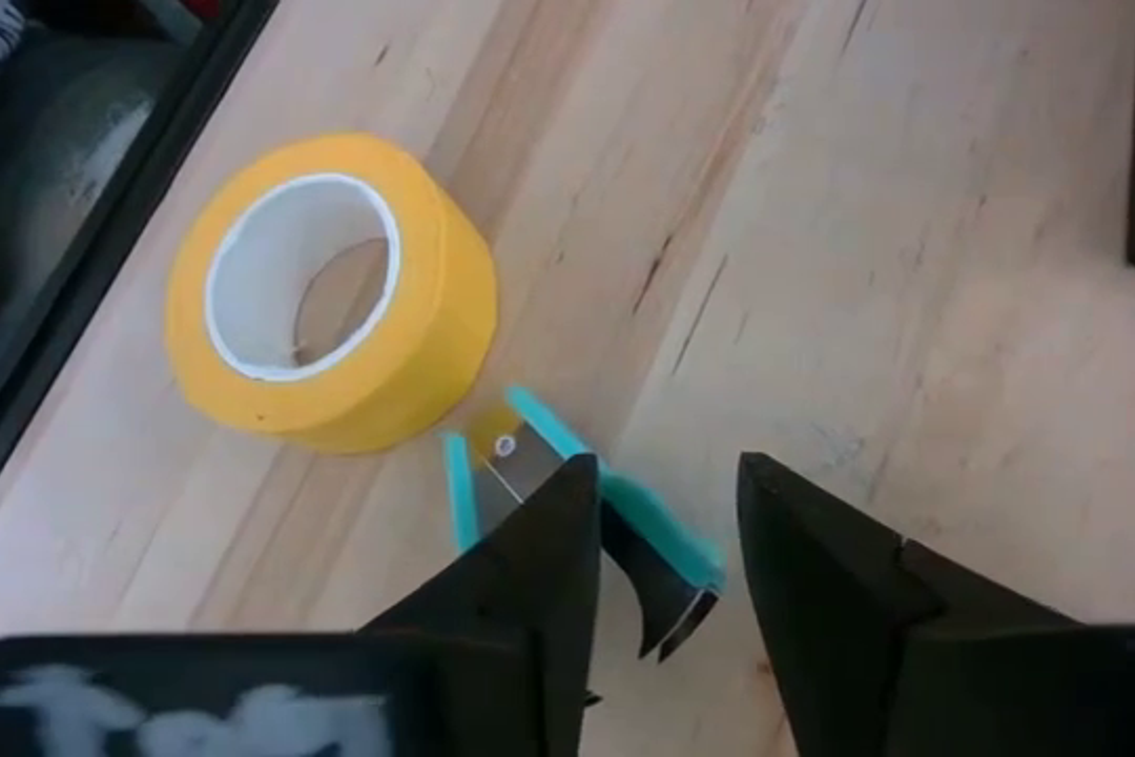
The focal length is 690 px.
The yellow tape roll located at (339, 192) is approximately 7 centimetres in width.
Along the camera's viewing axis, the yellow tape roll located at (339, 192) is 14 centimetres out.
